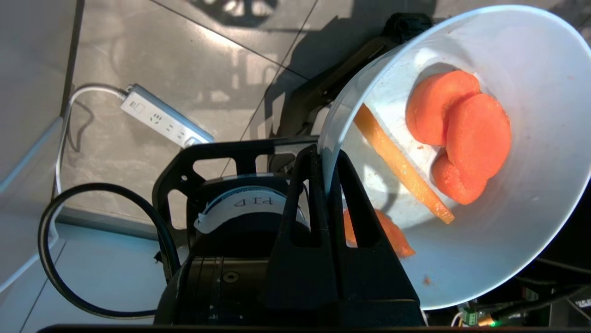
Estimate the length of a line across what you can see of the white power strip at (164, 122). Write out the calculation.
Actual size ~ 6.2 cm
Opposite edges: (158, 132), (174, 109)
Size in pixels = sqrt((174 - 158)**2 + (132 - 109)**2) = 28 px
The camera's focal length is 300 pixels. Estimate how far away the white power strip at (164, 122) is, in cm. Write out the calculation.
Distance from the camera = focal length * actual size / size in pixels = 300 * 6.2 / 28 = 66.4 cm
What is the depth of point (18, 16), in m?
0.319
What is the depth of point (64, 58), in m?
0.484
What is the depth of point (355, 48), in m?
0.645
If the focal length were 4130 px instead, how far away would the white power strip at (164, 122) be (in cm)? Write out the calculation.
Distance from the camera = focal length * actual size / size in pixels = 4130 * 6.2 / 28 = 914.5 cm
